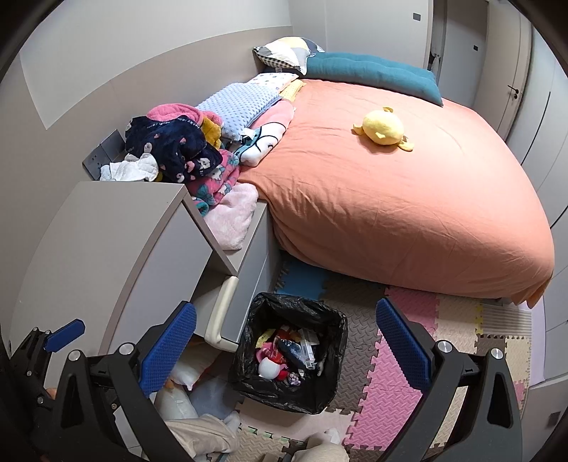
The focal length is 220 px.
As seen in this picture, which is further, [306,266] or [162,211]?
[306,266]

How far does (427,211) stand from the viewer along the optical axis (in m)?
0.60

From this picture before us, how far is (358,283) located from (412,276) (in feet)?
0.85

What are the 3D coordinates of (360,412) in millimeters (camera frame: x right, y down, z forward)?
(299, 693, 633)

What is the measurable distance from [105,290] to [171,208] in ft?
0.52

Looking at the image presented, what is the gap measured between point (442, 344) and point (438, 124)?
1399 millimetres

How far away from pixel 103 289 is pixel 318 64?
5.795 feet

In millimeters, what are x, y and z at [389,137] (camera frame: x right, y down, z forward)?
(410, -404, 722)

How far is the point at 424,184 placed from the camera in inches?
25.77

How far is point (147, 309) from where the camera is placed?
26.8cm

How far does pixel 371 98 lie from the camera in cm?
108.5

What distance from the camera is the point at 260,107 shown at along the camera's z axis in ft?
2.56

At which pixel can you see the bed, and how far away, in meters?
(408, 206), 0.614 meters

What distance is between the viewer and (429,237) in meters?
0.60

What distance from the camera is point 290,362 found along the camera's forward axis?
2.448 ft

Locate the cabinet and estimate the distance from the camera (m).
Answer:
(117, 249), 0.254 m

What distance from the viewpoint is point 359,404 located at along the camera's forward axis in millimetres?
655

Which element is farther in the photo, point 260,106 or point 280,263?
point 280,263
